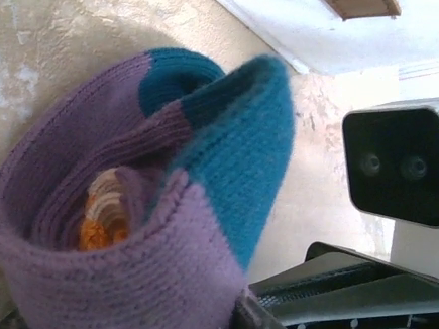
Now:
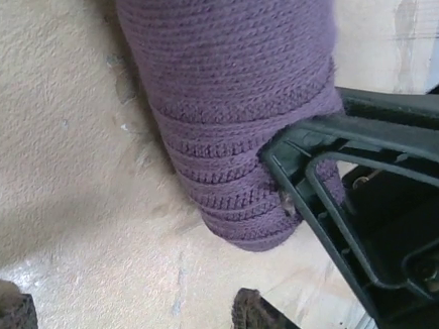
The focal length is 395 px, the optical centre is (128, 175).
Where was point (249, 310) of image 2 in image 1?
on the gripper
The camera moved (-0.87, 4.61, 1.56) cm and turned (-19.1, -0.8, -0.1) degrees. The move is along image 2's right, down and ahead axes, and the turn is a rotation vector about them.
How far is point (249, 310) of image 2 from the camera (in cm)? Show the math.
Same point in image 1: it moves with the camera, so can't triangulate
Depth ≈ 8.3 cm
